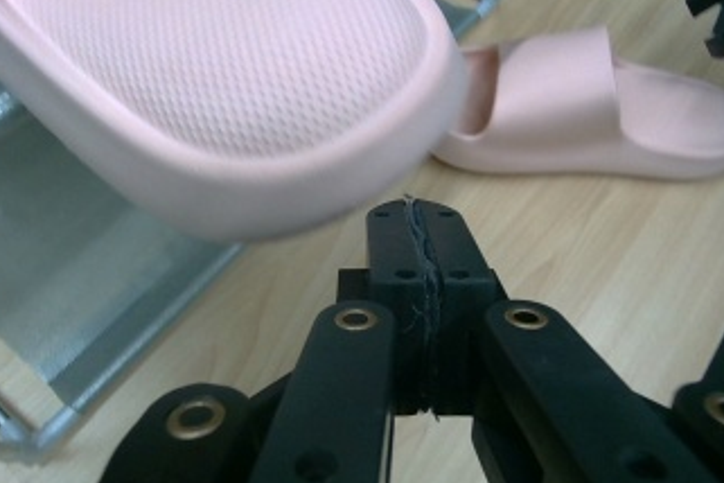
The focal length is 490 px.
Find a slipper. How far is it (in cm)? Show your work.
Location: (571, 111)
Edges: (587, 171), (592, 29)
Apparent span = √((592 − 587)² + (171 − 29)²) = 142 px
Actual span ≈ 9.7 cm
Distance from the camera = focal length × actual span ÷ apparent span = 490 × 9.7 ÷ 142 = 33.5 cm
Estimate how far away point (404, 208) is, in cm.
14.8
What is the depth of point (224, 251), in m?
0.325
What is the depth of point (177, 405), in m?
0.063
